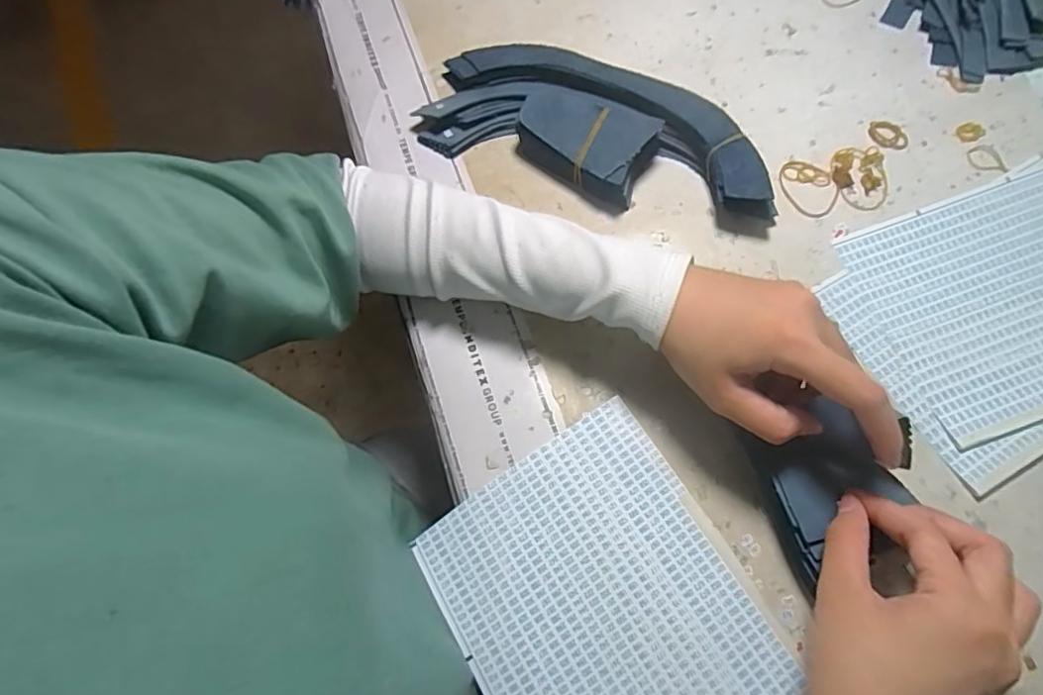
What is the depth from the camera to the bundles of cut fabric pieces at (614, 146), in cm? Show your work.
Edge pixels: (422, 107), (773, 223)
Real span parallel to the image plane ≈ 26.5 cm
Apparent span = sqrt((773 - 422)^2 + (223 - 107)^2) = 370 px
Focal length ≈ 580 px
Depth = focal length * real span / apparent span = 580 * 26.5 / 370 = 41.5 cm
